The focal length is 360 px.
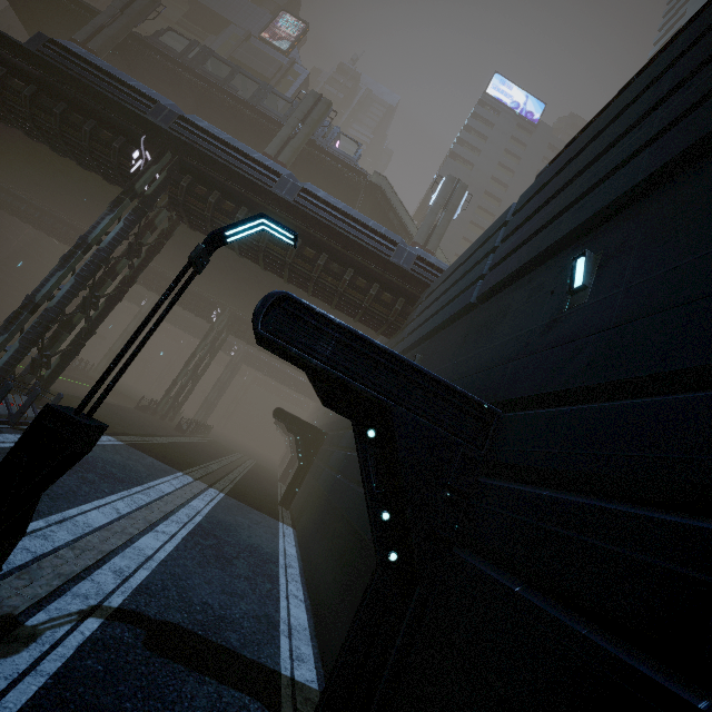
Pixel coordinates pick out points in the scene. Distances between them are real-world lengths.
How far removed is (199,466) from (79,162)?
16292 mm

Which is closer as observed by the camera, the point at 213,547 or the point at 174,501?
the point at 213,547

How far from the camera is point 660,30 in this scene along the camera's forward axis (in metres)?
44.9

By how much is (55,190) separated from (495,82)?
6219cm

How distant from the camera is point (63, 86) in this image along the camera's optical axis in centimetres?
1505

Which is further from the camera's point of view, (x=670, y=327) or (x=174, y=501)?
(x=174, y=501)

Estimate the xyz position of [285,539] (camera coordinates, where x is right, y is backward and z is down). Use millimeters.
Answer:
(-2822, -14219, 7309)

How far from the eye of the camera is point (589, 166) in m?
6.70

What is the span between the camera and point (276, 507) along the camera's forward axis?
19641mm

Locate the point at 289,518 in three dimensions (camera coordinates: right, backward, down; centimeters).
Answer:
(-345, -1855, 849)

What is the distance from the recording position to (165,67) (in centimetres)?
3112

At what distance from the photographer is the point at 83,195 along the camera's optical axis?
25953 millimetres

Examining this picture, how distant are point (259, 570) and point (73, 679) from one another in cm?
623

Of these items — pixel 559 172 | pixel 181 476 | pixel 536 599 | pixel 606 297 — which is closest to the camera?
pixel 536 599

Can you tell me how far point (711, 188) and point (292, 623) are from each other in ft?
32.8

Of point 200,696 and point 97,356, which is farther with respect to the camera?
point 97,356

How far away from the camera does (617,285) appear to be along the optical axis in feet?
14.6

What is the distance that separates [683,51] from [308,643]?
12.3 meters

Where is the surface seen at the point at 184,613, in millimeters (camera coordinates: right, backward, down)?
(-2942, -6094, 4408)

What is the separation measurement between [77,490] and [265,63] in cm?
5698

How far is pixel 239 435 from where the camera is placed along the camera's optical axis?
6850 cm

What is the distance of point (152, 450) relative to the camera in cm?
1786

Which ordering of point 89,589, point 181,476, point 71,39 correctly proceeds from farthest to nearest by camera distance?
point 71,39 → point 181,476 → point 89,589
